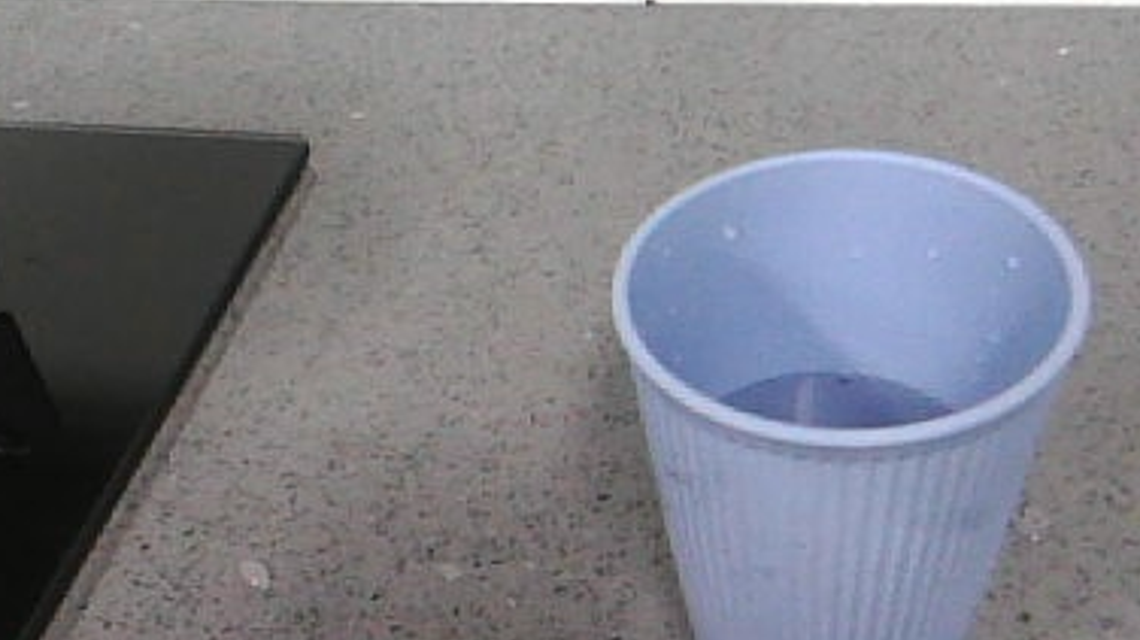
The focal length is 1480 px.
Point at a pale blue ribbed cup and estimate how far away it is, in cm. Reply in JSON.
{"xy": [838, 544], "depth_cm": 25.7}
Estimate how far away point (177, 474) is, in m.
0.405
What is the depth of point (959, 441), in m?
0.237
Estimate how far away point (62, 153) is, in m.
0.514
